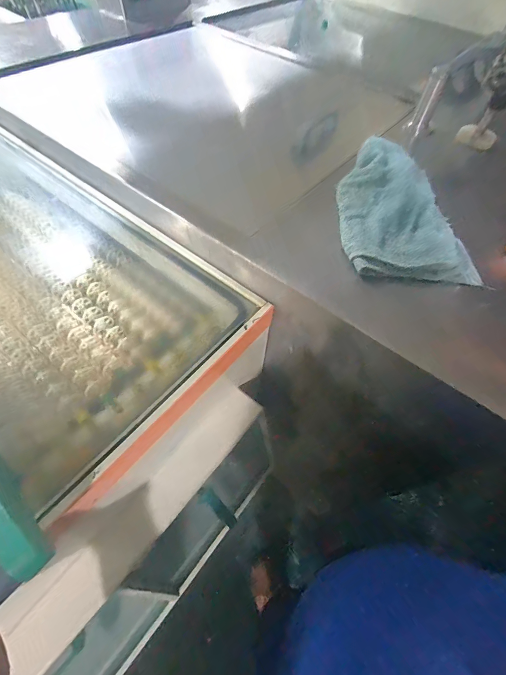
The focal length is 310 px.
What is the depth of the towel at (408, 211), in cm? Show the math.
Opposite edges: (374, 136), (453, 284)
Physical span ≈ 26.9 cm
Span in the image = √((453 − 374)² + (284 − 136)²) = 168 px
Depth = focal length × physical span / span in the image = 310 × 26.9 / 168 = 49.6 cm
